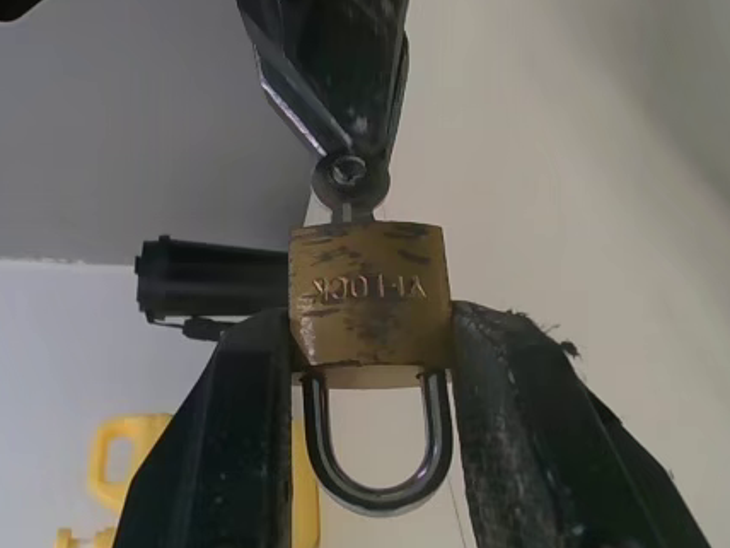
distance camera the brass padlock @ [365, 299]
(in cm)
9.6 centimetres
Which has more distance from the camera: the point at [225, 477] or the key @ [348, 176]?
the key @ [348, 176]
